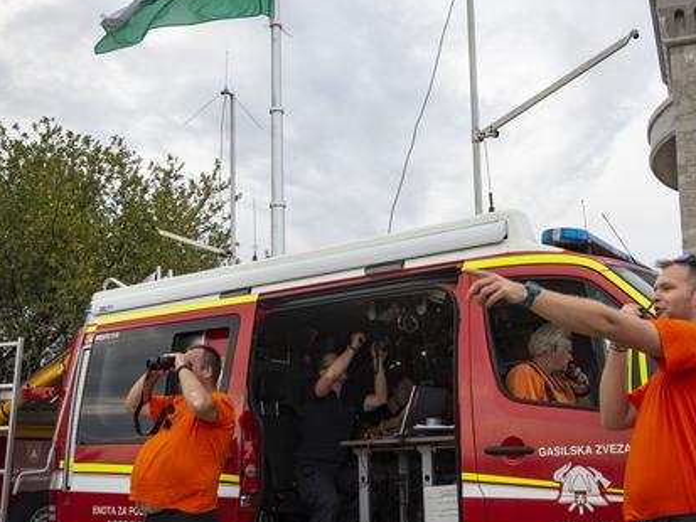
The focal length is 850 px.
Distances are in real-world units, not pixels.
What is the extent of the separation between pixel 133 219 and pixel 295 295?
18086 mm

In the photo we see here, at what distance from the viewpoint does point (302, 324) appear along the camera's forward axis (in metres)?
6.64

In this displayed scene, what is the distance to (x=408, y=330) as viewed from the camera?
6.53 metres

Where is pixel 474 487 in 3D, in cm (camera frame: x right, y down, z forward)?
(67, 120, 451)

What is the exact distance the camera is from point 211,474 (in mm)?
5141

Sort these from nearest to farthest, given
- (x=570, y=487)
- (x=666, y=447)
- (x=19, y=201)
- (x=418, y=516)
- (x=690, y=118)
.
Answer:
(x=666, y=447), (x=570, y=487), (x=418, y=516), (x=19, y=201), (x=690, y=118)

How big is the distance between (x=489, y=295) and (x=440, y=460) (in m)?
3.38

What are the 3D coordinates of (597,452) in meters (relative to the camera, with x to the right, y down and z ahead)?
(1.22, 0.93, 4.10)

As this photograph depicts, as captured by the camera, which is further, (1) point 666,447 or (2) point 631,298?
(2) point 631,298

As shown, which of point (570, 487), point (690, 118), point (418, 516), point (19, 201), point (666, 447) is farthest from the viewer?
point (690, 118)

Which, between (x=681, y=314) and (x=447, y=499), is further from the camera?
(x=447, y=499)

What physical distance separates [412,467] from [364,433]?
45cm

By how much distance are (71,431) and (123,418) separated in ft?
2.06

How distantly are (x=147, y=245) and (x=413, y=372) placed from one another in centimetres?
1717

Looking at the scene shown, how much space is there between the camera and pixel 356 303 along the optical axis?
625cm

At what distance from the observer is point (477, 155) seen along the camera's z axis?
13.8 meters

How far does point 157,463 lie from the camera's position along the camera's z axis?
5.11 metres

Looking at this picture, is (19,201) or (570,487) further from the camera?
(19,201)

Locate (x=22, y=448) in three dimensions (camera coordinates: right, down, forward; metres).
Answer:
(-3.30, 1.91, 8.97)

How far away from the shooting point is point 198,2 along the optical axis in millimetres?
14099

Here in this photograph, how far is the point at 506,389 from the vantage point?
4.58 metres

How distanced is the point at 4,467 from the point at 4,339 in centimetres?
1396

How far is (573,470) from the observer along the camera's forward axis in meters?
4.16
